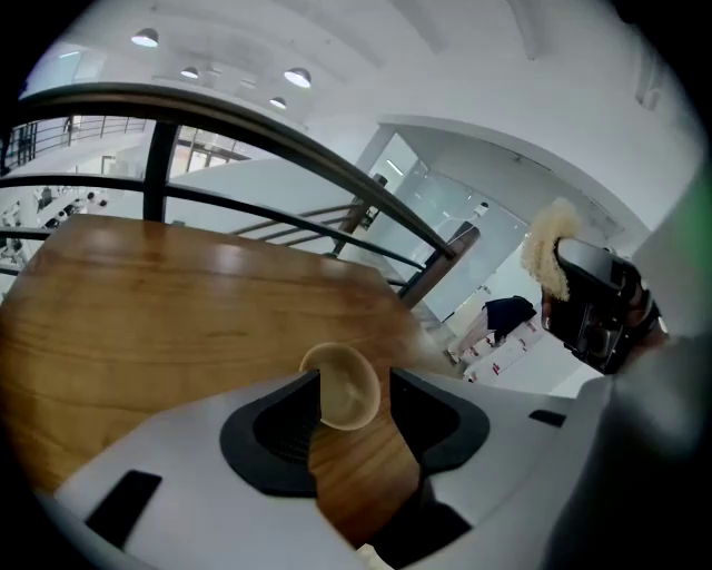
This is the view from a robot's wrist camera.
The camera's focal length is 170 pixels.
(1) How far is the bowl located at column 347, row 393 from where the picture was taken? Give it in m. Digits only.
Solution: 0.227
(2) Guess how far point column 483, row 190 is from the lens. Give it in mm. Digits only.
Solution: 2491
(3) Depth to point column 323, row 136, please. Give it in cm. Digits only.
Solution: 358.5
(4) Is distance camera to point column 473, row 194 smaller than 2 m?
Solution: Nope.
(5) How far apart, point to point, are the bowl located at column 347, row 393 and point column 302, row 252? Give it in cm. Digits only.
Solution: 39.8
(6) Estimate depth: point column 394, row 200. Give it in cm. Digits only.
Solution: 60.9
